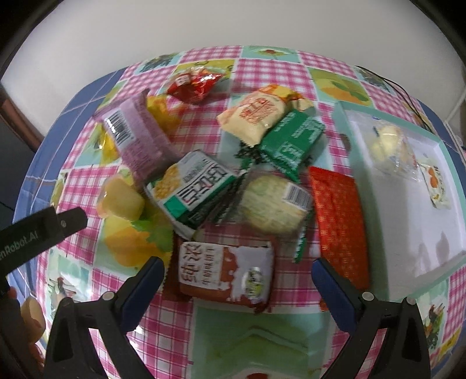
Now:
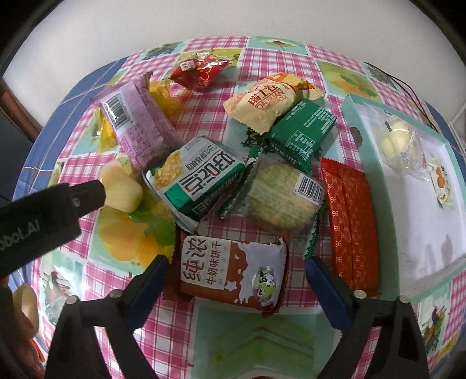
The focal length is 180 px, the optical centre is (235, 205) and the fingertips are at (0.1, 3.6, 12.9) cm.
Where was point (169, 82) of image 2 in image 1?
[165, 96]
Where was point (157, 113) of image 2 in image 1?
[155, 130]
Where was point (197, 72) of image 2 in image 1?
[192, 87]
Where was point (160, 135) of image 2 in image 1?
[158, 150]
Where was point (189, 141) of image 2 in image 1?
[186, 155]
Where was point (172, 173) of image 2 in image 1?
[171, 186]
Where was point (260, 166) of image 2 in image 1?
[250, 178]
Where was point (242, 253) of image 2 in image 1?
[232, 256]
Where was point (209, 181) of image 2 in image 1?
[204, 193]
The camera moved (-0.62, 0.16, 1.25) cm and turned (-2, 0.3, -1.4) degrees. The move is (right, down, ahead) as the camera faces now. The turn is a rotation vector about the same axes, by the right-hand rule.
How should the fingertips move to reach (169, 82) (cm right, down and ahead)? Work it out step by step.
Match in image 1: (165, 96)
Lens distortion: too large to triangulate
Estimated depth: about 17.1 cm
Right of the camera: about -8.2 cm
Down from the camera: about -15.0 cm
From the fingertips = (right, down, depth) - fingertips = (-8.2, -15.0, 17.1) - (0.1, 3.6, 12.9) = (-8.3, -18.6, 4.2) cm
Between the fingers? no
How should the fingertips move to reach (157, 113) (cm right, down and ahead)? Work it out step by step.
Match in image 1: (155, 130)
Lens distortion: too large to triangulate
Estimated depth: about 13.0 cm
Right of the camera: about -6.8 cm
Down from the camera: about -7.9 cm
From the fingertips = (right, down, depth) - fingertips = (-6.8, -7.9, 13.0) - (0.1, 3.6, 12.9) = (-6.9, -11.5, 0.1) cm
Between the fingers? no
